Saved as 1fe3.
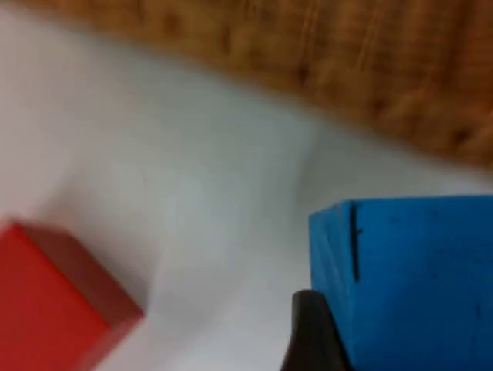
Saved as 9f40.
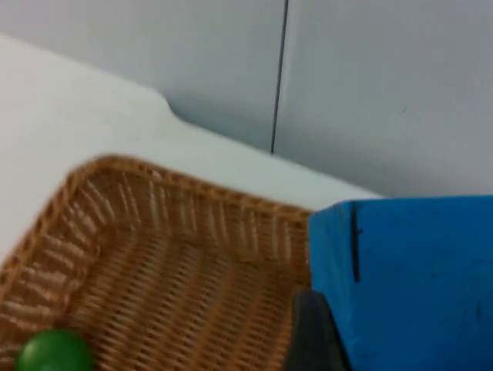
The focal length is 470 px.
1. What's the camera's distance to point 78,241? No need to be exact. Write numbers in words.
Thirty-five centimetres.
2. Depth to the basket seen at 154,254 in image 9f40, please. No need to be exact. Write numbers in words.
Thirty-six centimetres.
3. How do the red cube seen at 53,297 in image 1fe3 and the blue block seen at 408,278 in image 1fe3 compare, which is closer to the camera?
The blue block.
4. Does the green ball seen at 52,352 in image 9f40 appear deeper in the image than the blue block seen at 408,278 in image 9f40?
Yes.
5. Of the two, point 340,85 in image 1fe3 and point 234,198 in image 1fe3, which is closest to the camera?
Point 340,85 in image 1fe3.
